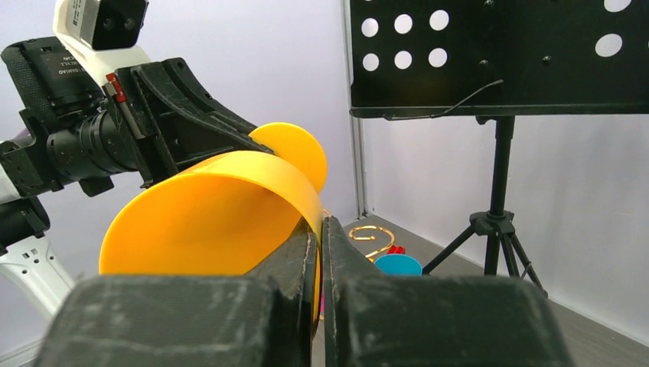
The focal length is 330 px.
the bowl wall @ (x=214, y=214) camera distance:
15.9 cm
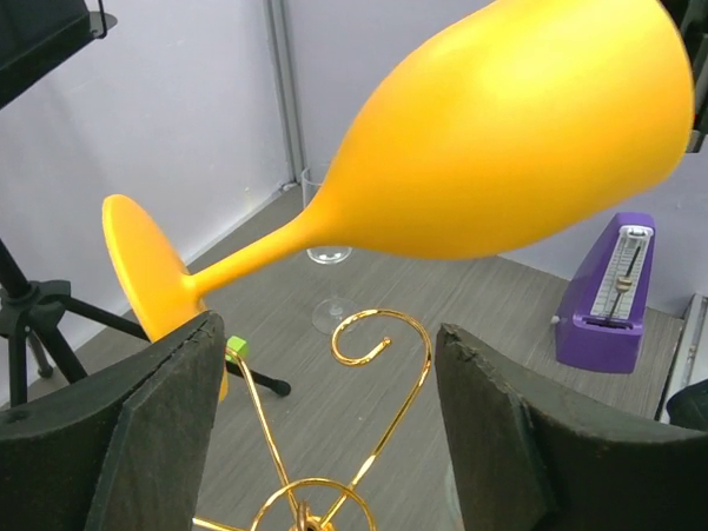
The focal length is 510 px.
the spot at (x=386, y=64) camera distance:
81.5 cm
